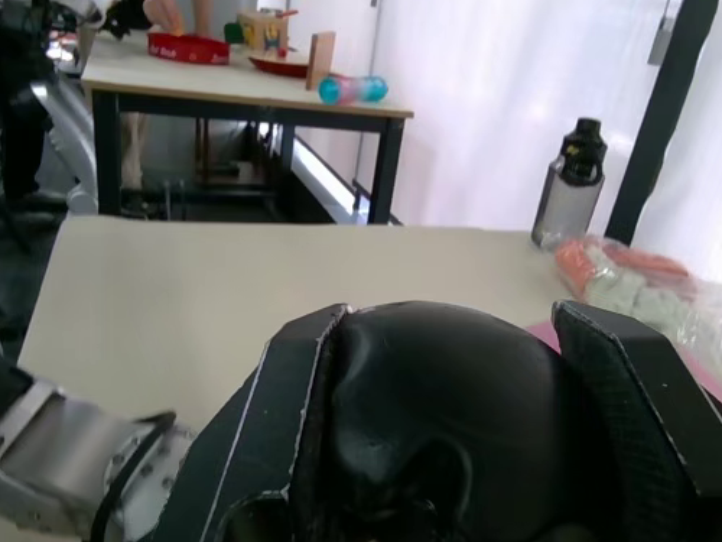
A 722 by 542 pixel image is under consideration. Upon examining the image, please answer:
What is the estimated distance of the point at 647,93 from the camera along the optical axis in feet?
3.21

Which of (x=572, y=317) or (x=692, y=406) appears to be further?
(x=572, y=317)

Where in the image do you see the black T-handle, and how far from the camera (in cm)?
(442, 422), 6.4 cm

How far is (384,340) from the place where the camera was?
0.07m

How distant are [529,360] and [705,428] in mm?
22

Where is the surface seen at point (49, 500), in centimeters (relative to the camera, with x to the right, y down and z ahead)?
(-14.2, 10.5, 26.1)

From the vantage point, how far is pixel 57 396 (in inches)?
11.33

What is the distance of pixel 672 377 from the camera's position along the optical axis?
0.212 feet

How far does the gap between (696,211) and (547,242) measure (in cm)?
27.3

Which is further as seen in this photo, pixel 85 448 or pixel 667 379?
pixel 85 448

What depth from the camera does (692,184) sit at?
0.89 meters

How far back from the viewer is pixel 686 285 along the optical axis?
0.64m

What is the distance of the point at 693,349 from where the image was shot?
0.56 m

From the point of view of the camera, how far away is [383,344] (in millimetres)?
74

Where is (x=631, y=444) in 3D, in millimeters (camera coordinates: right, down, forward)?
(32, 21, 64)

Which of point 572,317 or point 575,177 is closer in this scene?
point 572,317

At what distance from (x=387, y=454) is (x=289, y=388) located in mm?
14
